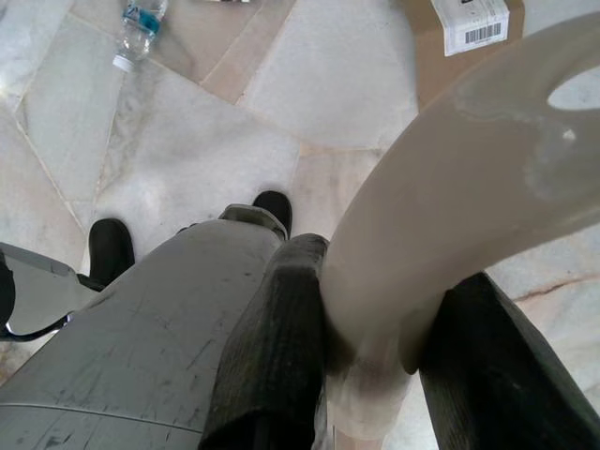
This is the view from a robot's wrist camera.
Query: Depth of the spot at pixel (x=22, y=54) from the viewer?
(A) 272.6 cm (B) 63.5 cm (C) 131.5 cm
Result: B
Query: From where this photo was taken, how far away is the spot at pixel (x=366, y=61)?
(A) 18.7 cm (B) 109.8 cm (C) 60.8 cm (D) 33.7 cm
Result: C
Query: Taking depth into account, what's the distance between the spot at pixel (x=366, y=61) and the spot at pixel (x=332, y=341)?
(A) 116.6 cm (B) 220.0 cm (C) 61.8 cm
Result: C
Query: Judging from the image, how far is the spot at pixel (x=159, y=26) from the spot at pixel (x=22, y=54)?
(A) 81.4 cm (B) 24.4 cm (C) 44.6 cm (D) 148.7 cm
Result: B
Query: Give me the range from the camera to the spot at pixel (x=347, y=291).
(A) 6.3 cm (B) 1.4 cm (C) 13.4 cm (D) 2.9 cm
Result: A
